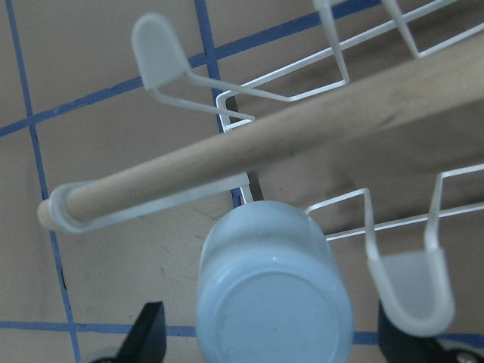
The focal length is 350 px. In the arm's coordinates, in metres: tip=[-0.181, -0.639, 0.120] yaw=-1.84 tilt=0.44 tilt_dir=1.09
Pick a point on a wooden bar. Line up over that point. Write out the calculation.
Wooden bar: at (444, 81)
Spot straight below the gripper: (269, 308)
Error right in the image ≈ 0.066 m
Error up in the image ≈ 0.080 m
Image right, in the arm's axes = (cos(yaw), sin(yaw)) = (cos(-1.84), sin(-1.84)) = (-0.266, -0.964)
Image up, in the arm's axes = (-sin(yaw), cos(yaw)) = (0.964, -0.266)
Move = error right × image right + error up × image up = 0.066 × (-0.266, -0.964) + 0.080 × (0.964, -0.266) = (0.060, -0.085) m
New position = tip + move = (-0.181, -0.639) + (0.060, -0.085) = (-0.121, -0.724) m
Distance to move = √(0.060² + (-0.085)²) = 0.104 m
Already lined up (within 0.02 m)? 0.104 ≥ 0.02, so no
